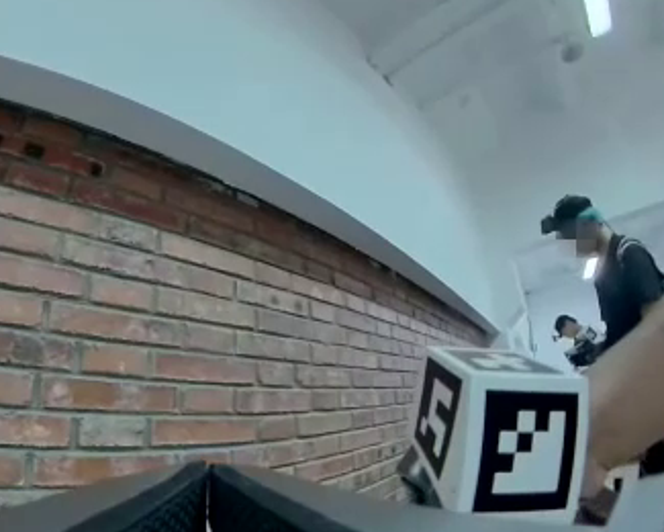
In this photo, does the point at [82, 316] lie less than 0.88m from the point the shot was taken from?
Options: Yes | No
Yes
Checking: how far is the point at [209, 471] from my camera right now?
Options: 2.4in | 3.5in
3.5in
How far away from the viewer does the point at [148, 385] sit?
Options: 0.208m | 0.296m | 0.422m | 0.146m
0.422m
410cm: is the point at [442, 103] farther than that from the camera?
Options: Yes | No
No
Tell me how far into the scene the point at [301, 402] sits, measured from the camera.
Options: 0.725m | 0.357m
0.725m
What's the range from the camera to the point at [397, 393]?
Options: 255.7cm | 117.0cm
117.0cm
